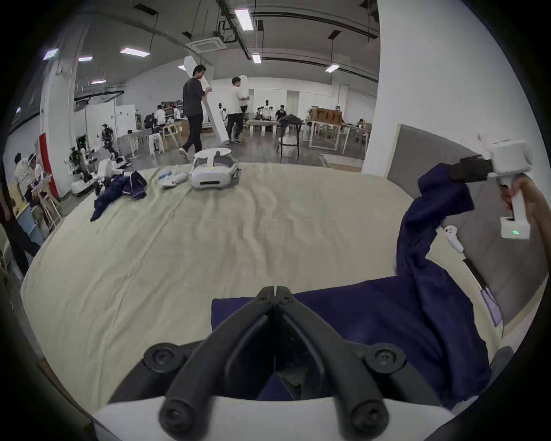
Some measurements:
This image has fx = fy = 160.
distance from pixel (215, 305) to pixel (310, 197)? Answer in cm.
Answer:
45.4
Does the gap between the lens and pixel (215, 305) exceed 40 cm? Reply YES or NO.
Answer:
NO
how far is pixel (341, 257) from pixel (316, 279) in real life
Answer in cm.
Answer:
9.2
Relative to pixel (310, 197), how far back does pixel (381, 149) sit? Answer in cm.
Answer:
46.9
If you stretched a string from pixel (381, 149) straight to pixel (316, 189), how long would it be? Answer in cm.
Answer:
89.6
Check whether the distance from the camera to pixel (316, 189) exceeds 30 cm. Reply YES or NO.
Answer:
YES
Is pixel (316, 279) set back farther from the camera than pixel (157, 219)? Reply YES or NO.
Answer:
NO
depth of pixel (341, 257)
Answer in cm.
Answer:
34.9
